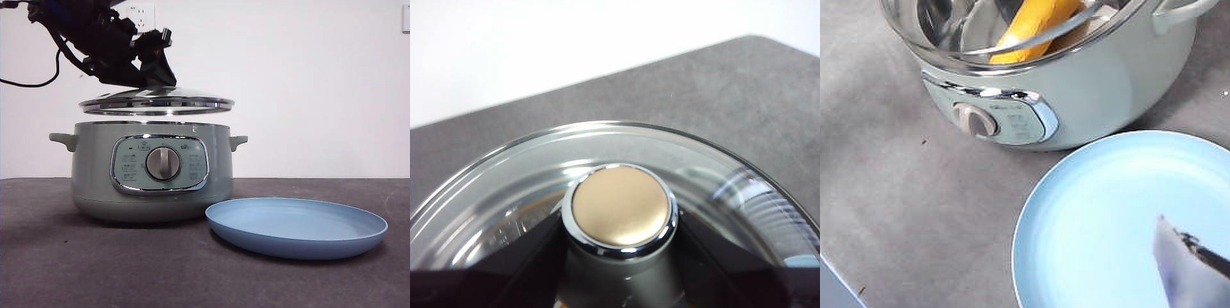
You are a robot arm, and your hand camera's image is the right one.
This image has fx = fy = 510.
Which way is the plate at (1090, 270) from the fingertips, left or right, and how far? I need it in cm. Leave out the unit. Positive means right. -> 8
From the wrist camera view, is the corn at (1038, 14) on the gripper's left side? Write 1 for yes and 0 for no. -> 0
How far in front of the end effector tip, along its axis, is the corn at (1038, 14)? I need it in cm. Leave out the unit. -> 33
